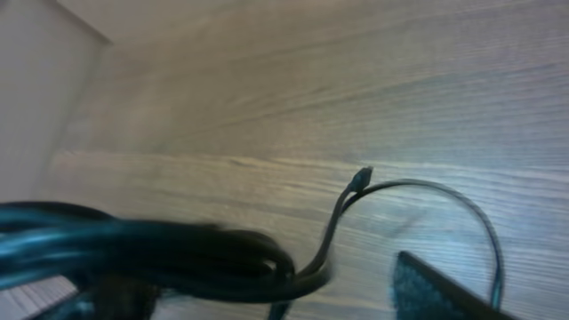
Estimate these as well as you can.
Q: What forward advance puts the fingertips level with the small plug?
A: 25.4 cm.
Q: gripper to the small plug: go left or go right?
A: Right.
